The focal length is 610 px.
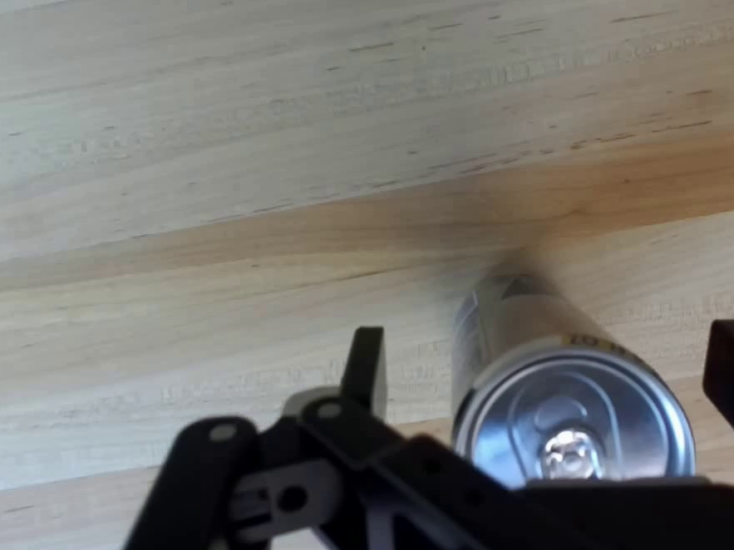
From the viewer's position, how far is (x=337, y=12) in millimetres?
245

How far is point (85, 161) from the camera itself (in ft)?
0.868

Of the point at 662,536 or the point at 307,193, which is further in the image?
the point at 307,193

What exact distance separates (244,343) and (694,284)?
0.188 metres

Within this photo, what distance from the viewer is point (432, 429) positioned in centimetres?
25.8

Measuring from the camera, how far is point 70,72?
0.261 m

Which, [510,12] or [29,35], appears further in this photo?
[29,35]

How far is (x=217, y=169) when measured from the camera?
0.845ft

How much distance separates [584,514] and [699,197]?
0.623 feet

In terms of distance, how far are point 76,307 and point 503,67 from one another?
0.203m

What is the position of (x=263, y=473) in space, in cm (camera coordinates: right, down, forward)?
(-1.9, 3.6, 11.3)

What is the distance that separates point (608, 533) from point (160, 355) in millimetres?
222

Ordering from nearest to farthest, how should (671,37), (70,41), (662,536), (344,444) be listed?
(662,536) → (344,444) → (671,37) → (70,41)

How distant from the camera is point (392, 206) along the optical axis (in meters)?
0.250

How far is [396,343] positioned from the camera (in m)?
0.256

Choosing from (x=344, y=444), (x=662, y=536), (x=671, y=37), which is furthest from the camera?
(x=671, y=37)

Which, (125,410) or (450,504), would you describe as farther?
(125,410)

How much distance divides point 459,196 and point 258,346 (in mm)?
105

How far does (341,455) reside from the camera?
4.07 inches

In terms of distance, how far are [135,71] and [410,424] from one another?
18.3cm

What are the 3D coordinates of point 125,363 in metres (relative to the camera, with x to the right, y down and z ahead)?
(-0.101, 0.038, 0.271)

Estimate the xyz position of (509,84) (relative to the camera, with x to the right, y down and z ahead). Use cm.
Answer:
(5.7, -7.6, 23.9)

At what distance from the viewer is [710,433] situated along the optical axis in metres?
0.242
